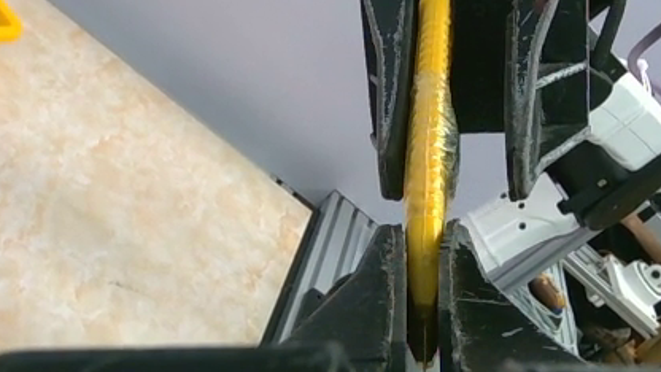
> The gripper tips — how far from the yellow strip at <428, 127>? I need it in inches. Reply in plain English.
Approximately 1.1 in.
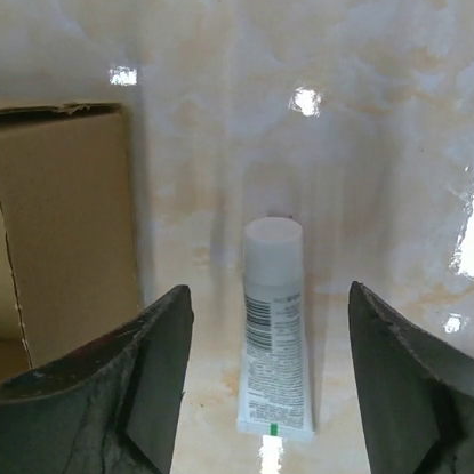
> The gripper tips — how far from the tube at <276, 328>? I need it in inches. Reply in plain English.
Approximately 0.7 in.
